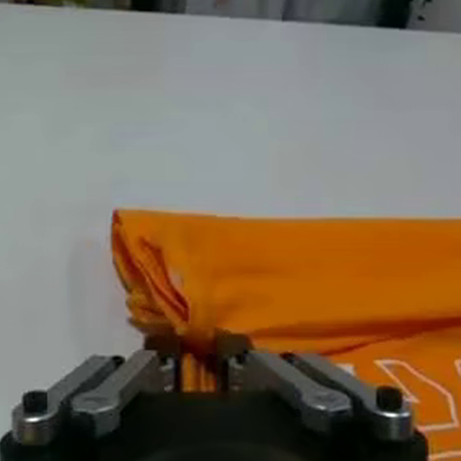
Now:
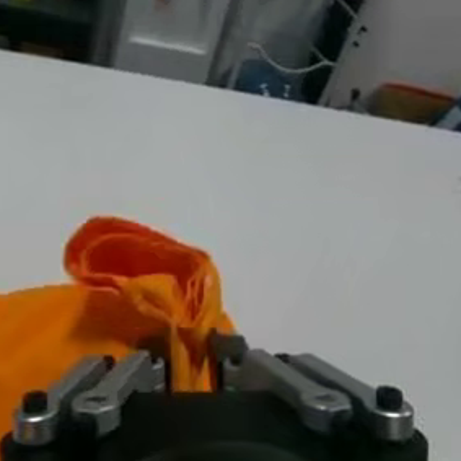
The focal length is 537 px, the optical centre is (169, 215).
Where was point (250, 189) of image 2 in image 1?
[366, 92]
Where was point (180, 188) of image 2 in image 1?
[295, 93]
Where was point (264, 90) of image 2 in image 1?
hidden
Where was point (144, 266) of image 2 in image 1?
moved
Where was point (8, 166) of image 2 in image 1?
[124, 86]
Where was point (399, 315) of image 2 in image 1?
out of view
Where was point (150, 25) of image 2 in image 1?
hidden
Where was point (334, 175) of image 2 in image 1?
[450, 78]
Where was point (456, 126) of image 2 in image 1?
out of view
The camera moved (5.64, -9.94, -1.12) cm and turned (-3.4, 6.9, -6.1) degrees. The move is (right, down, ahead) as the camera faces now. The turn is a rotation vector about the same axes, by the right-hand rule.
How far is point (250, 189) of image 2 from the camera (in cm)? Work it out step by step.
Same point in image 1: (366, 92)
Lens distortion: small
Corrected for the turn = (366, 92) rotated by (3.4, -6.9, 6.1) degrees = (311, 81)
Disparity in y = 81 - 189 = -108 px
Pixels from centre = 81 - 215 = -134 px
Depth = (focal length * move down - pixels from centre * move ahead) / disparity = (537 * (-9.94) - (-134) * (-1.12)) / (-108) = (-5337.78 - 150.08) / (-108) = -5487.86 / (-108) = 50.8 cm
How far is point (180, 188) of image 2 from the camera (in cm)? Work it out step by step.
Same point in image 1: (295, 93)
Lens distortion: small
Corrected for the turn = (295, 93) rotated by (3.4, -6.9, 6.1) degrees = (243, 73)
Disparity in y = 73 - 188 = -115 px
Pixels from centre = 73 - 215 = -142 px
Depth = (focal length * move down - pixels from centre * move ahead) / disparity = (537 * (-9.94) - (-142) * (-1.12)) / (-115) = (-5337.78 - 159.04) / (-115) = -5496.82 / (-115) = 47.8 cm
